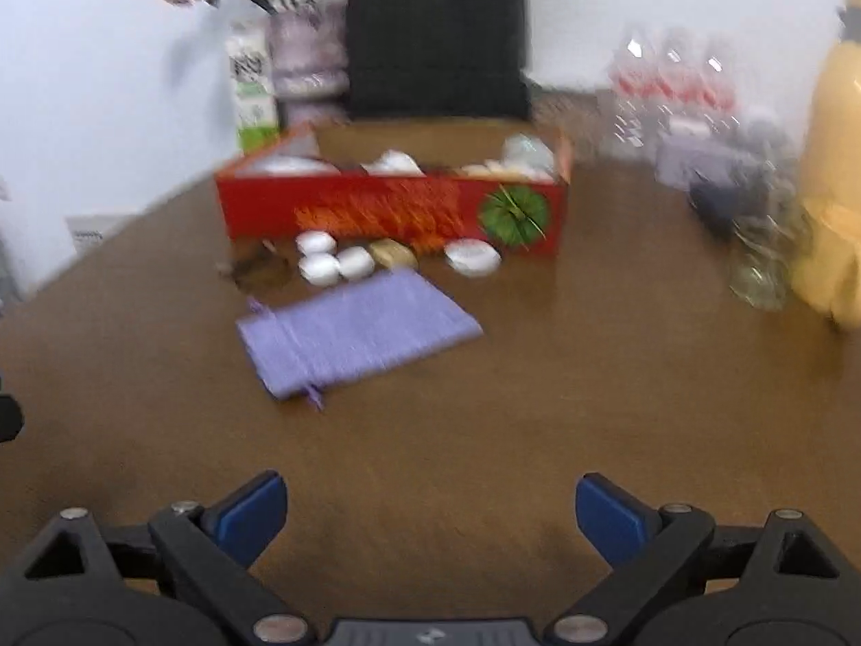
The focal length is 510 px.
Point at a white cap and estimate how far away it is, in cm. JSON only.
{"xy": [472, 257], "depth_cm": 41.2}
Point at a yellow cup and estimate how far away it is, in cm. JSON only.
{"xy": [838, 270], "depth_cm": 32.5}
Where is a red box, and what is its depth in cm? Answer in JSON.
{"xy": [438, 208], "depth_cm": 41.8}
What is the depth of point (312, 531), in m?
0.22
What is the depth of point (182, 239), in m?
0.50
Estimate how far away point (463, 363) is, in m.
0.32
